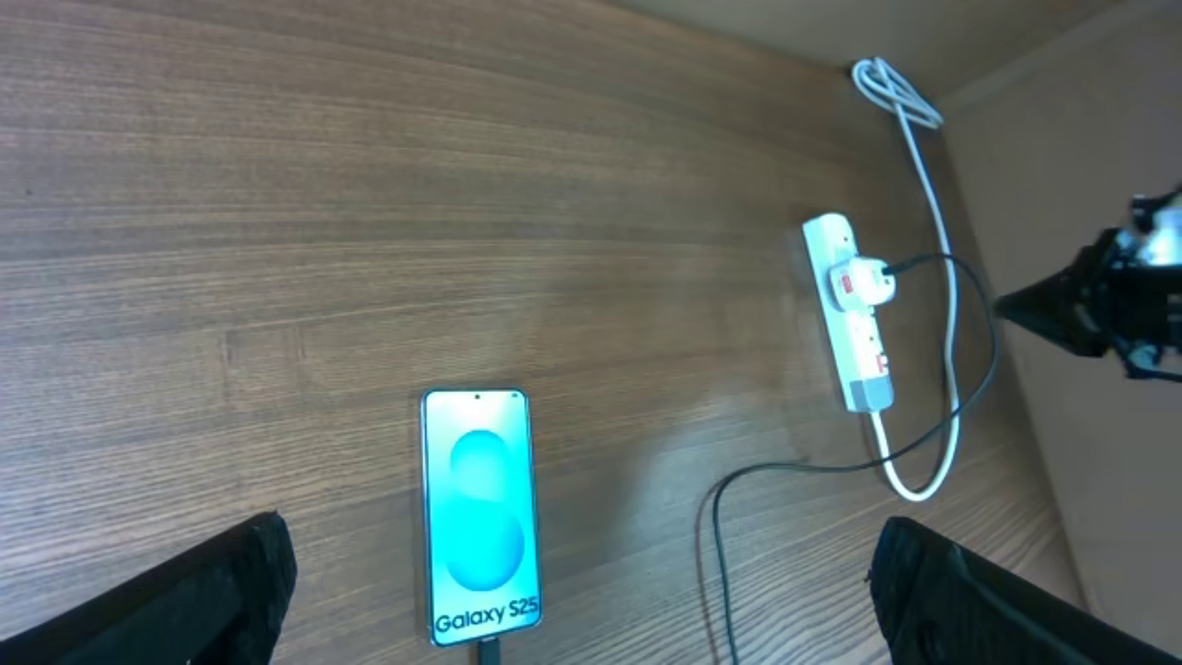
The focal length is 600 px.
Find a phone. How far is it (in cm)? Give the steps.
Position in the image: (477, 449)
Edges: (426, 518), (535, 514)
Apparent span = √((535 - 426)² + (518 - 514)²) = 109 px
Physical span ≈ 6.8 cm
Distance from the camera = focal length × physical span / apparent span = 600 × 6.8 / 109 = 37.4 cm
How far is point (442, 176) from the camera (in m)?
0.406
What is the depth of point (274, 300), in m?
0.331
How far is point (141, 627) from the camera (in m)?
0.063
